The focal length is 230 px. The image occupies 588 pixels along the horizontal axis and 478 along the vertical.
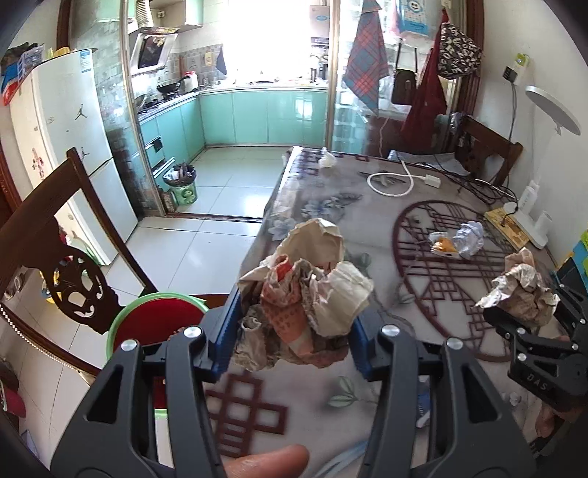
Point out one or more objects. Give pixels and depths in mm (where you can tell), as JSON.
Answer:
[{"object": "dark wooden chair", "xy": [66, 265]}, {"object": "small green bin", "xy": [182, 188], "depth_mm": 1611}]

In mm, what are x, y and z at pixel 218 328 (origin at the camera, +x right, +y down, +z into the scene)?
(-30, 39, 81)

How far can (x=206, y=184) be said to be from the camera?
196.5cm

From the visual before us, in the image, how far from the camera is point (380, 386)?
0.207 m

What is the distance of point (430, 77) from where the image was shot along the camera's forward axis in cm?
71.2

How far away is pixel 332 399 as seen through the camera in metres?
0.200

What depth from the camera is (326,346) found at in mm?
97

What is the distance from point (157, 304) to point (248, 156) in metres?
2.258

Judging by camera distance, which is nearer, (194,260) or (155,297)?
(155,297)

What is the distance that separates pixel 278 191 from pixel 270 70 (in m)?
2.676

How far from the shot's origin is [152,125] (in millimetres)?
1532

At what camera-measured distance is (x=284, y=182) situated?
20.94 inches

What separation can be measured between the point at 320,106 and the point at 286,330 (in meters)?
2.569

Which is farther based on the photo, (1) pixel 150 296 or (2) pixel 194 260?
(2) pixel 194 260

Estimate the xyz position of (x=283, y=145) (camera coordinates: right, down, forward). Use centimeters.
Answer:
(-11.8, -101.9, 258.6)

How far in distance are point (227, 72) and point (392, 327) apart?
3265 mm

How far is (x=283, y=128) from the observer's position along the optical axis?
2.436m
